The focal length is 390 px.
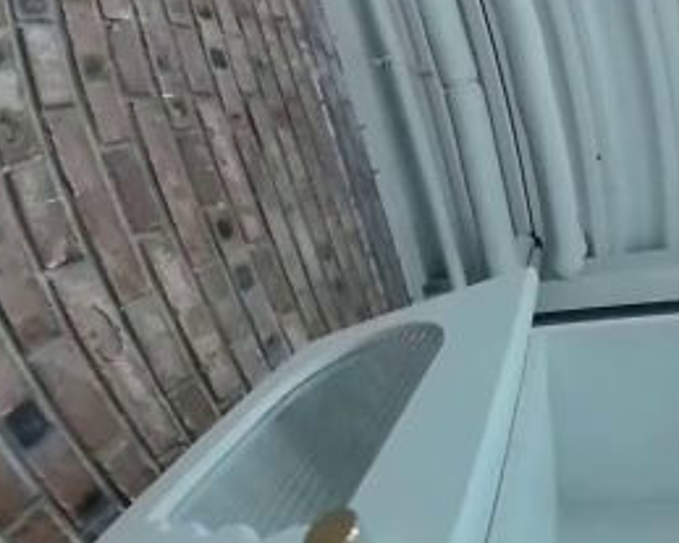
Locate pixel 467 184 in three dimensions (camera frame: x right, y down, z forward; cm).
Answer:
(29.1, -21.2, 92.0)

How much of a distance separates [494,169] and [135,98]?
709 millimetres

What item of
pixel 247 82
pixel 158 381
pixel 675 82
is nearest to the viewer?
pixel 158 381

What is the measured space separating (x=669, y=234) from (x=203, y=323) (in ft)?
4.289

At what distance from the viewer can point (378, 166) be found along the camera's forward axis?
42.61 inches

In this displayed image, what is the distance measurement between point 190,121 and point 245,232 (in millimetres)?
182

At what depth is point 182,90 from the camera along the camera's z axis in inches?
23.57

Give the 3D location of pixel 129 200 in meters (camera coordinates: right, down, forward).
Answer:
(-0.258, -0.095, 0.500)

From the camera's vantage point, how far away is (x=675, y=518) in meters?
0.279

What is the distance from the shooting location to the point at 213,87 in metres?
0.651

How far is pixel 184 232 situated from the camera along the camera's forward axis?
558 millimetres

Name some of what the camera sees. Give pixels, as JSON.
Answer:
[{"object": "knob", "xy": [334, 539]}]

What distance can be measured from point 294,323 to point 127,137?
37.7cm

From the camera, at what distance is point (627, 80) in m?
0.985

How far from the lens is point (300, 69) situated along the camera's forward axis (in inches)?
34.06

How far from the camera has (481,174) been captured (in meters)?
0.887

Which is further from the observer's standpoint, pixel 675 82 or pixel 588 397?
pixel 675 82

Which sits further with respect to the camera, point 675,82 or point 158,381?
point 675,82
